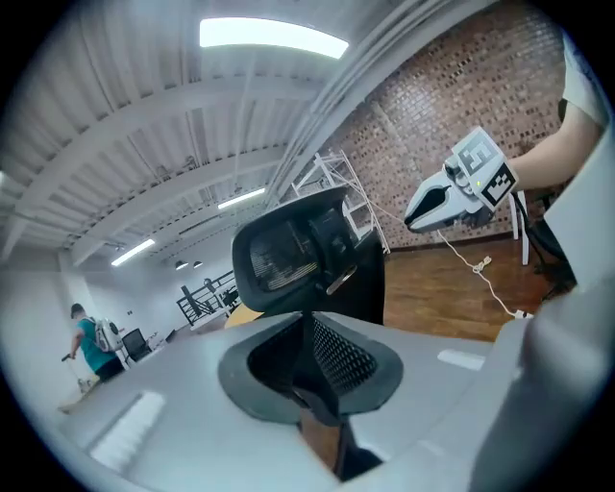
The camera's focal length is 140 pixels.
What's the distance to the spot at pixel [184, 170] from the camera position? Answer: It's 194 cm away.
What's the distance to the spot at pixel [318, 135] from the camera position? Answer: It's 248 cm away.
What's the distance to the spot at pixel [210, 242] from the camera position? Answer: It's 459 cm away.
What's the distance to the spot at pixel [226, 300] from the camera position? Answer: It's 341 cm away.
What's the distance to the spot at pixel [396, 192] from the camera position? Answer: It's 195 cm away.
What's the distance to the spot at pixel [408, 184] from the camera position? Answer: It's 174 cm away.
